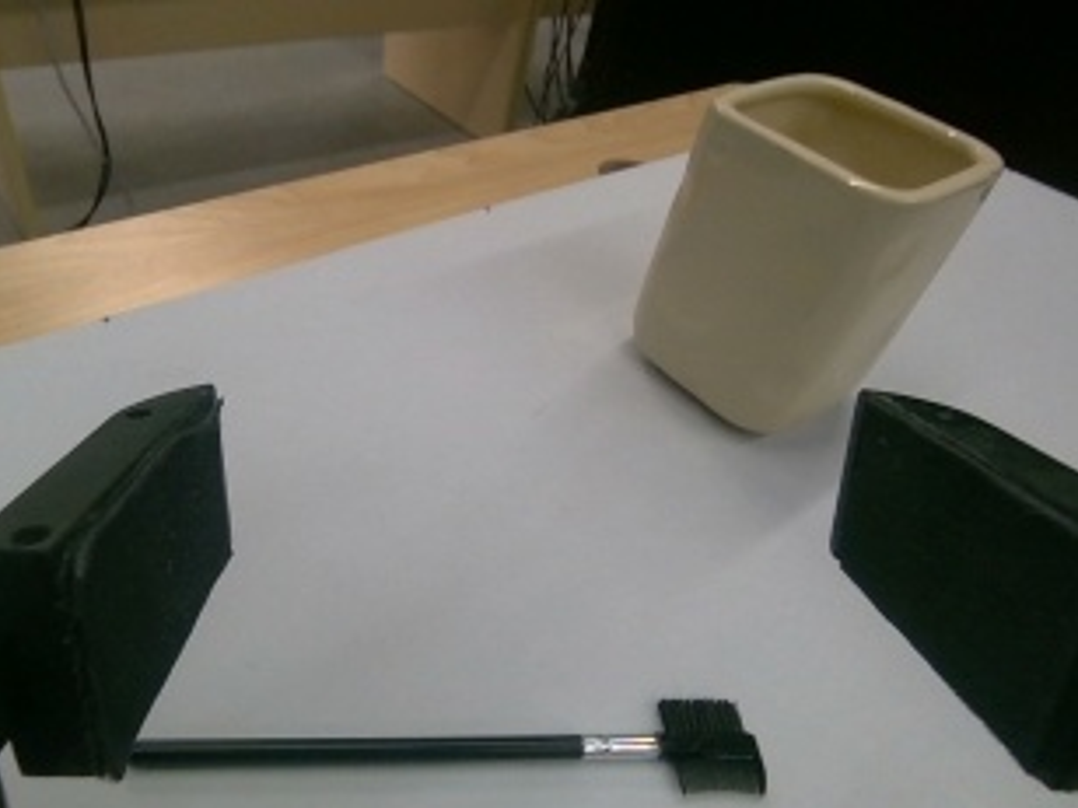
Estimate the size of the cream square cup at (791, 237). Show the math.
True size ~ 12.7 cm
Endpoints: (690, 390), (884, 99)
Apparent size = sqrt((884 - 690)**2 + (390 - 99)**2) = 350 px
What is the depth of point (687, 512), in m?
0.27
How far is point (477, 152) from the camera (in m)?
0.50
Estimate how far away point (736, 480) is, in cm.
28.4
